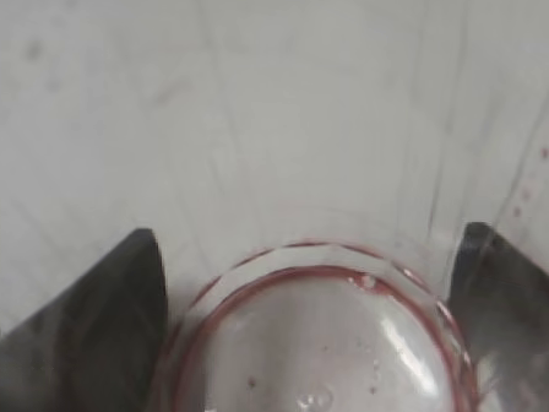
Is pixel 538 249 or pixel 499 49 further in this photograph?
pixel 499 49

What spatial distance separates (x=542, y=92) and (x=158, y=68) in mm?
98

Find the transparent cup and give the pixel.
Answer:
[315, 374]

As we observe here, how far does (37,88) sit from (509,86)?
120 mm

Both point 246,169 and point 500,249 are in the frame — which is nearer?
point 500,249

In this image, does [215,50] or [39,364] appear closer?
[39,364]

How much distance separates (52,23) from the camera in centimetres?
17.2

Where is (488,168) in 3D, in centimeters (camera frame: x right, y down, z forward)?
(4.8, -0.8, 13.2)

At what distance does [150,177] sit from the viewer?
14.0 cm

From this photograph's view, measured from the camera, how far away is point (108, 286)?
99 millimetres

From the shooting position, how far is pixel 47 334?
0.087 meters

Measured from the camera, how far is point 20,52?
6.55 inches

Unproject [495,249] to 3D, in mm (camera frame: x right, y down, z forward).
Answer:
(39, 8, 106)

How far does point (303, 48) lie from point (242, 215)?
53 millimetres

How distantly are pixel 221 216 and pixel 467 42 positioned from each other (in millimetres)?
80

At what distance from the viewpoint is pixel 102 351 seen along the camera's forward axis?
95 mm

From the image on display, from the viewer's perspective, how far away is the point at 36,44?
0.549ft

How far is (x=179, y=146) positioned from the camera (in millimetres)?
144
